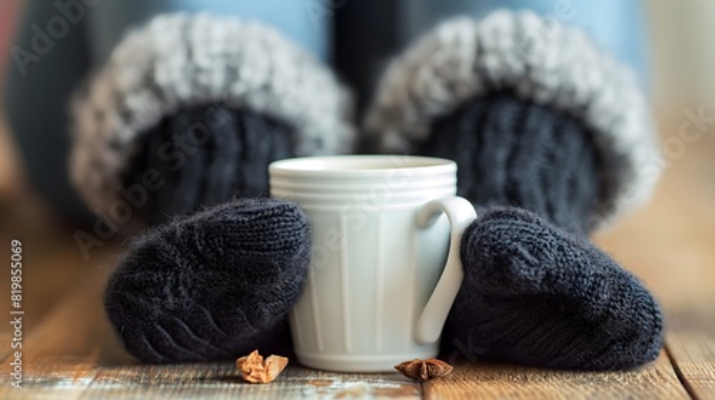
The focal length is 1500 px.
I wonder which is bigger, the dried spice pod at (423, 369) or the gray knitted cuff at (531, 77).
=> the gray knitted cuff
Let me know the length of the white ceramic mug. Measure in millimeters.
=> 101 millimetres
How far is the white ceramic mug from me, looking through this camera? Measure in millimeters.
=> 698 millimetres
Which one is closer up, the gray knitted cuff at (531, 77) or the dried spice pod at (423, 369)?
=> the dried spice pod
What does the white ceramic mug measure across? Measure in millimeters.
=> 68 millimetres
